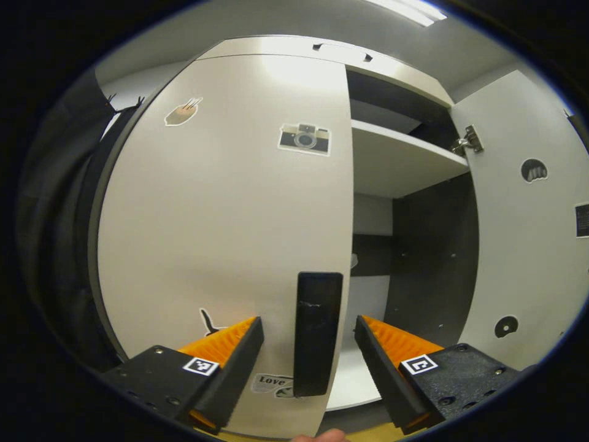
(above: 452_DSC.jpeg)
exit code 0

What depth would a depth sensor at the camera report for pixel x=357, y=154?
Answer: 26.1 cm
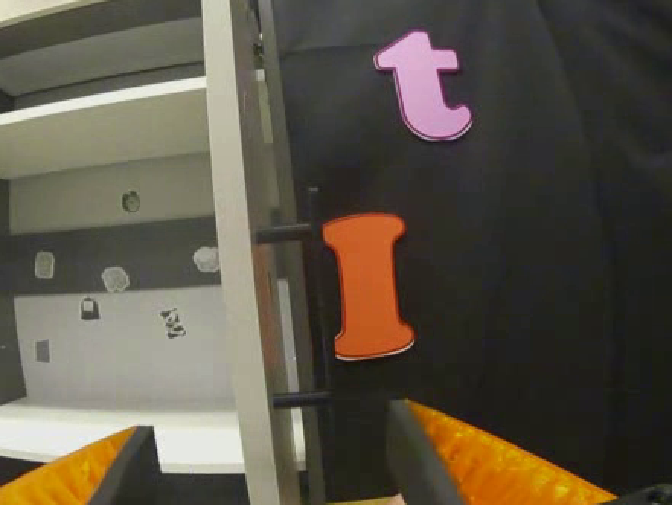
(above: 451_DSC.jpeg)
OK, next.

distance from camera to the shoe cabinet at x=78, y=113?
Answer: 49.0 cm
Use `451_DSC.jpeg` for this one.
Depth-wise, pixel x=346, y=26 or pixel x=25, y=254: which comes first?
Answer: Pixel x=25, y=254
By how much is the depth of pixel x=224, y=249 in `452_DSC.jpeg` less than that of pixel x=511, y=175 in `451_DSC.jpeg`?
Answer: 83.8 cm
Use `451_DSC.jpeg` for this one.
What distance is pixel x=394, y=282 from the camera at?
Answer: 98.8 cm
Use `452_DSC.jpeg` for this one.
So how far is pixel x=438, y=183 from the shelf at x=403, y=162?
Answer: 13.4 cm
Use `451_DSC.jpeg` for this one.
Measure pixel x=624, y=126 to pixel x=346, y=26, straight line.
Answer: 68.1 cm
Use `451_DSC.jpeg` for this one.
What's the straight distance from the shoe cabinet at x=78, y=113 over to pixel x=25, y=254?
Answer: 42.9 cm
